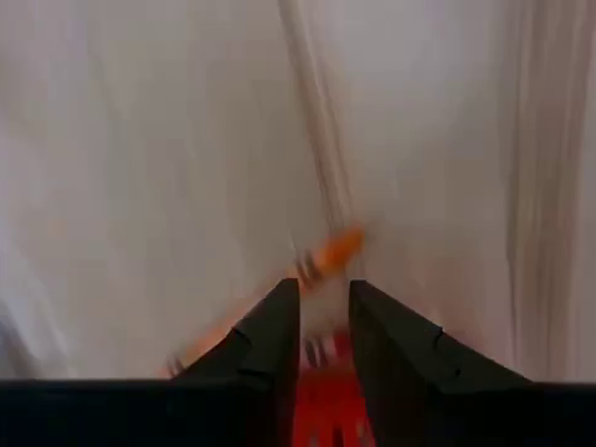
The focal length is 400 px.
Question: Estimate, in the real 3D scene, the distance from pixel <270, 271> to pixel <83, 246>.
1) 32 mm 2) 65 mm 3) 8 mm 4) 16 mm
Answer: 2

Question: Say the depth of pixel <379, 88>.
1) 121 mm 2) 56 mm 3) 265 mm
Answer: 1

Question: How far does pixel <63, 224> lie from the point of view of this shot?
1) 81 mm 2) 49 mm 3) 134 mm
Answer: 3

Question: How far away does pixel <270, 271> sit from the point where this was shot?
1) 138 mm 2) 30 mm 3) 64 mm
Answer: 1

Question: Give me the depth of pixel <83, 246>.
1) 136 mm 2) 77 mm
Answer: 1

